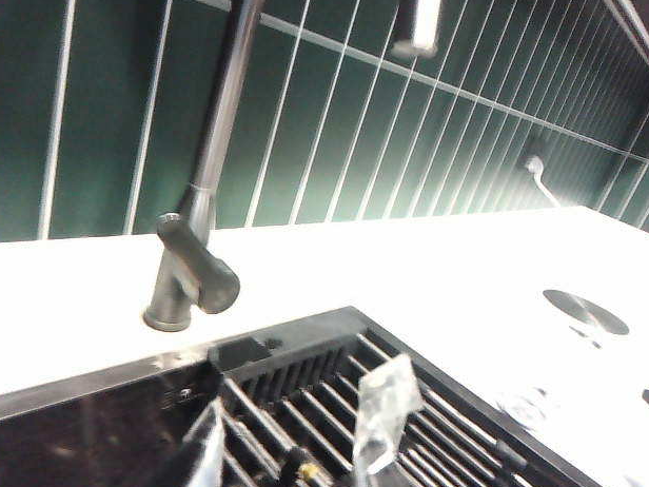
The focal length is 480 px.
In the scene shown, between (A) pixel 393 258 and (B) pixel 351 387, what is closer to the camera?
(B) pixel 351 387

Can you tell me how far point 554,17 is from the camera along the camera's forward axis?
3.047ft

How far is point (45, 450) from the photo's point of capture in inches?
13.72

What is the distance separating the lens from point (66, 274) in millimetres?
446

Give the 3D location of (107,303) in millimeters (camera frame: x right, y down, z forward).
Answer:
(-209, 57, 468)

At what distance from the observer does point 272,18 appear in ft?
1.612

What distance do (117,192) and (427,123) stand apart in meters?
0.513

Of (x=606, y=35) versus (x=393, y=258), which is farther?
(x=606, y=35)

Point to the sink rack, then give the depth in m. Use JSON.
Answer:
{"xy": [335, 409], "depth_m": 0.543}

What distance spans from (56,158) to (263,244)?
26.7 centimetres

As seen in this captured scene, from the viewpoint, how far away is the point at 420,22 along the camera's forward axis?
9.60 inches

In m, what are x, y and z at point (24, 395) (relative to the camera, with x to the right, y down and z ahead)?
(-0.207, 0.106, 0.337)

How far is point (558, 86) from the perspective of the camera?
43.73 inches

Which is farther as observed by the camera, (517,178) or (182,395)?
(517,178)

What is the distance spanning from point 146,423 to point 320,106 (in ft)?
1.311

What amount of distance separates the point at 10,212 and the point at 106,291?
0.389 feet

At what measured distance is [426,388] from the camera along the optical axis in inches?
20.26

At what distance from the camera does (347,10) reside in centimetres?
55.4
